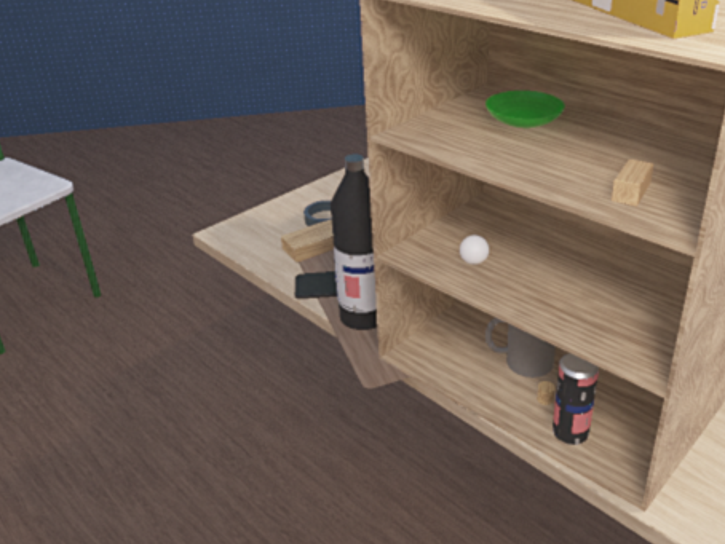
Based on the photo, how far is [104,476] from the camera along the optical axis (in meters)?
2.148

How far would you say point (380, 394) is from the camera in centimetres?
234.2

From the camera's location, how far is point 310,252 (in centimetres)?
152.5

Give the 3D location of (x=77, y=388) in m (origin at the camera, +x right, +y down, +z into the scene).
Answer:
(-0.889, 0.363, 2.455)

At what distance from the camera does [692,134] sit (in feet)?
3.227

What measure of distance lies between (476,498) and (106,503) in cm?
97.6

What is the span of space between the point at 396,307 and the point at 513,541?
3.093 ft

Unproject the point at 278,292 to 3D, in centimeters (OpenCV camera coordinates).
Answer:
(-15.9, 3.9, 145.3)

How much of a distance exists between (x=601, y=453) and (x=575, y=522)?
0.959 meters

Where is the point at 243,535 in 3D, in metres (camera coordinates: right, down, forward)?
(-0.296, 0.661, 1.955)

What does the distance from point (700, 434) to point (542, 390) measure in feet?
0.767

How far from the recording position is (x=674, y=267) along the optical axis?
1.079m

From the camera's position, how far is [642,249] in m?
1.121

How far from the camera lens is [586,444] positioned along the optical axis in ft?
3.510

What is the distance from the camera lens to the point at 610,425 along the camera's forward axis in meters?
1.097

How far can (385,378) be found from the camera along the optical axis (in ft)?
4.002
